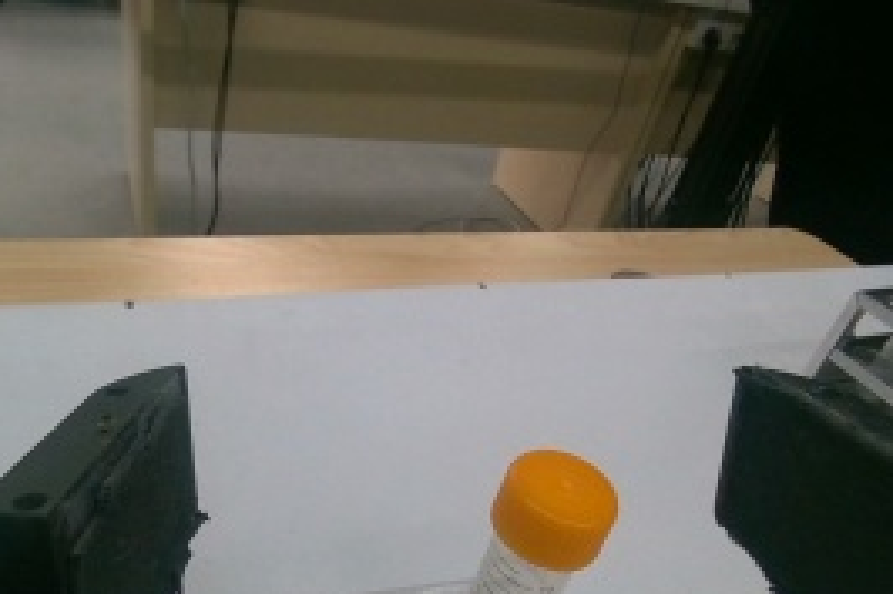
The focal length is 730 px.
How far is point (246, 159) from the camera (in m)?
2.26
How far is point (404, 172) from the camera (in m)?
2.38
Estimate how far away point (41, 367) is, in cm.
31.1
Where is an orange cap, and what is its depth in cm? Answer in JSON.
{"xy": [558, 501], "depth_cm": 12.7}
